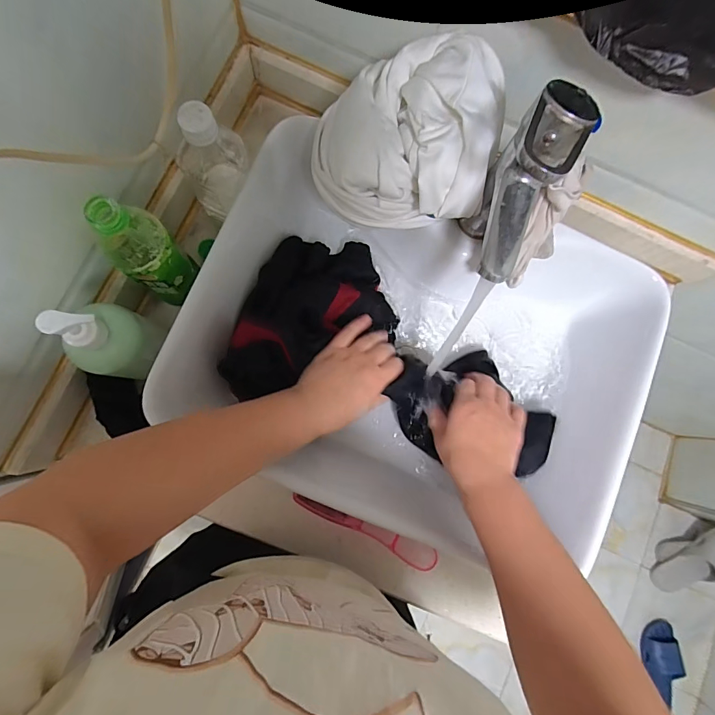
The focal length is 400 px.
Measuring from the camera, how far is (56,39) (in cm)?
28.0

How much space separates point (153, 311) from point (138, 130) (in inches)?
8.44

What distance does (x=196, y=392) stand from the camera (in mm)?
415

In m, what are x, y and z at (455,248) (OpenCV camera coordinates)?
(0.106, -0.117, 0.432)

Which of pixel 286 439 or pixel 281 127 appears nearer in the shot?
pixel 286 439

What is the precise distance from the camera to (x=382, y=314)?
1.608 ft

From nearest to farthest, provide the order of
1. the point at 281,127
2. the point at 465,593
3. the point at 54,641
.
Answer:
the point at 54,641
the point at 281,127
the point at 465,593

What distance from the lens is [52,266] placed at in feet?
1.221

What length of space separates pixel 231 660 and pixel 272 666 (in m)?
0.017

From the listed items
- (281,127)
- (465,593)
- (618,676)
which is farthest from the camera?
(465,593)

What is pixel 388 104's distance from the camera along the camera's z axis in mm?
364

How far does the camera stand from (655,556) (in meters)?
1.292

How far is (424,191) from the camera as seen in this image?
35.9cm

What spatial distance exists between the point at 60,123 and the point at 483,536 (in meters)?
0.486

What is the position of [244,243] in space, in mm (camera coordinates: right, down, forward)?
(-122, -123, 433)

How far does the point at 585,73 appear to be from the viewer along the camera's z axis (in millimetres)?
394

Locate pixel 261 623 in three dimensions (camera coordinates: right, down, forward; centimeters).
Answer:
(-4.3, 12.0, 18.1)

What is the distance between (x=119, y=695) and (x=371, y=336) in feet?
1.143

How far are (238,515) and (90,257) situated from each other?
1.083 feet

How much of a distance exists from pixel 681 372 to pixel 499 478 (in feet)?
4.209

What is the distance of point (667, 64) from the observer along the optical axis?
313mm

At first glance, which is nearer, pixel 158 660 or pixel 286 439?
pixel 158 660

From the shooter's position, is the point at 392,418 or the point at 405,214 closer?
the point at 405,214
